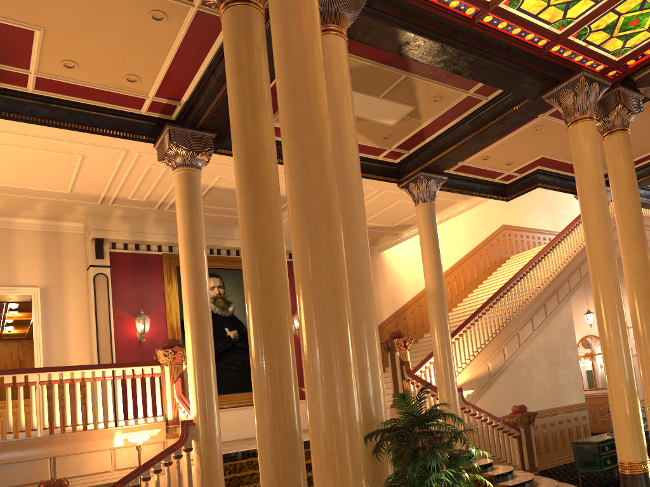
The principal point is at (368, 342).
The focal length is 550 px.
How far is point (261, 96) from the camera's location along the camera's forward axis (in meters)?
4.39

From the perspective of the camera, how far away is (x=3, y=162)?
8.44 meters

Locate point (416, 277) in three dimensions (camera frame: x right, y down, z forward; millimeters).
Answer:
(1400, -1903, 16314)

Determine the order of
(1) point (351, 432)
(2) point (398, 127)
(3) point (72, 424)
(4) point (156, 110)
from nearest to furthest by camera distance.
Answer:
(1) point (351, 432) < (4) point (156, 110) < (2) point (398, 127) < (3) point (72, 424)

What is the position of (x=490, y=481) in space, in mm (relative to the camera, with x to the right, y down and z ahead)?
(1965, 2221, 8753)

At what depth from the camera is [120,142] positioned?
8.25 meters

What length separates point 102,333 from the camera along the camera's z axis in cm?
1088

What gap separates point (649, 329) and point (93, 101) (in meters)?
7.83

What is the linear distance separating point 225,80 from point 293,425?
14.9ft

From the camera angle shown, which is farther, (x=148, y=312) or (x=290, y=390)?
(x=148, y=312)

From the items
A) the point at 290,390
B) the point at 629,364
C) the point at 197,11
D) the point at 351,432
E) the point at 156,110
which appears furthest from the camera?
the point at 156,110

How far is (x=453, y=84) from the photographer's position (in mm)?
7573

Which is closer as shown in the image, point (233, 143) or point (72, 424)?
point (233, 143)

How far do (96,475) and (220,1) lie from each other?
19.4 feet

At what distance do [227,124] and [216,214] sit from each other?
451cm

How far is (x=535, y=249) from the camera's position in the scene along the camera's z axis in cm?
1804

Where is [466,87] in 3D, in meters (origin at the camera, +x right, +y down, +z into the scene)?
(1.32, -3.54, 7.67)

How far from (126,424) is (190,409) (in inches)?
167

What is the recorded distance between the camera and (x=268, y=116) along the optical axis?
442 cm

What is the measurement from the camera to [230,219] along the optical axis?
12.0 metres

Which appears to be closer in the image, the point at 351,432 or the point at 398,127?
the point at 351,432

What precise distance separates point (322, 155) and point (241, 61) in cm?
145

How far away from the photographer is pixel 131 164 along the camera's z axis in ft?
29.3
